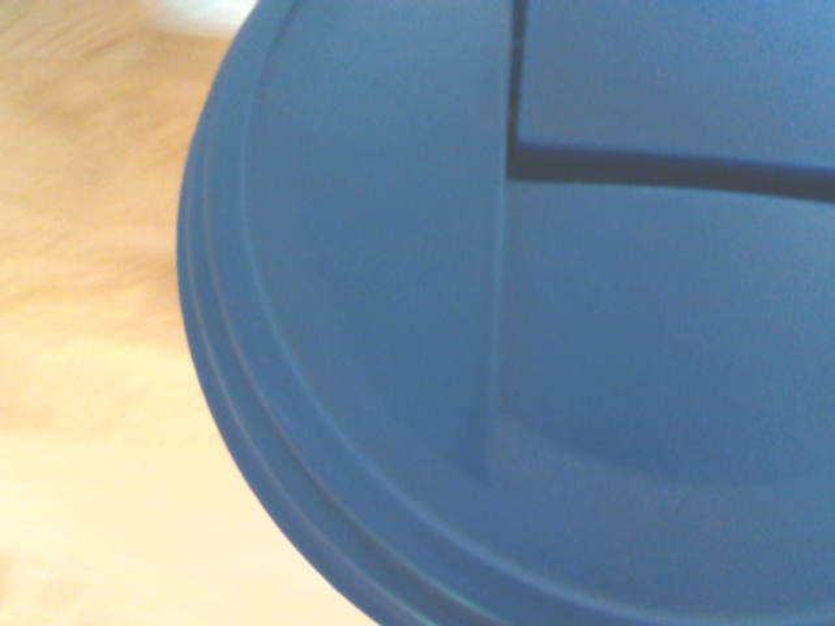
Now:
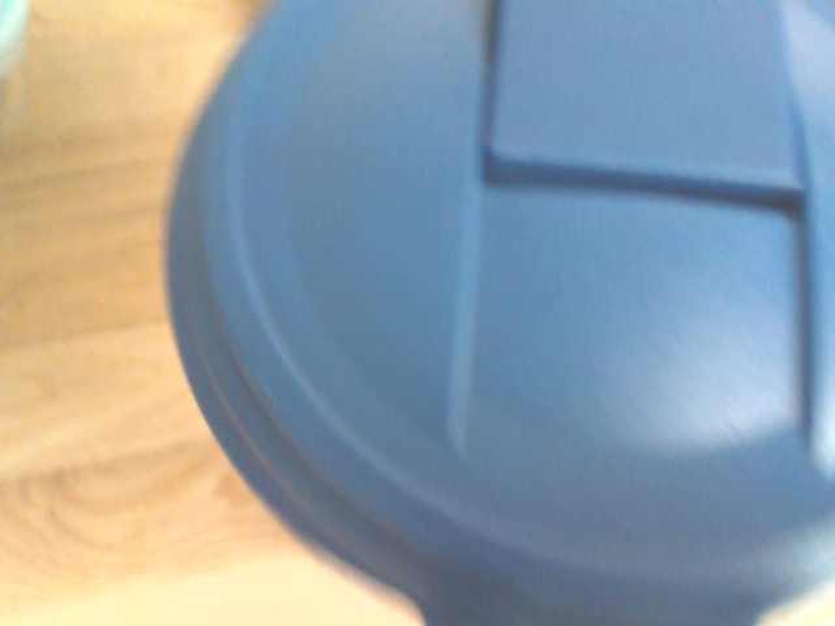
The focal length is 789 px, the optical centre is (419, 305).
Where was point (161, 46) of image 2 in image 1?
out of view
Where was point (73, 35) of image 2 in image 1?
out of view
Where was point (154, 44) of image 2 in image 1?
out of view
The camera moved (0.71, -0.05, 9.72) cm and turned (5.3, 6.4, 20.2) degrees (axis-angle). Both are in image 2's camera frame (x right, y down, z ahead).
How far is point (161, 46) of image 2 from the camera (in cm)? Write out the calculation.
Same point in image 1: out of view, so can't triangulate
Estimated depth ≈ 38.1 cm
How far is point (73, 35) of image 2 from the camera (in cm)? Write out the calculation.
Same point in image 1: out of view, so can't triangulate
Estimated depth ≈ 37.6 cm
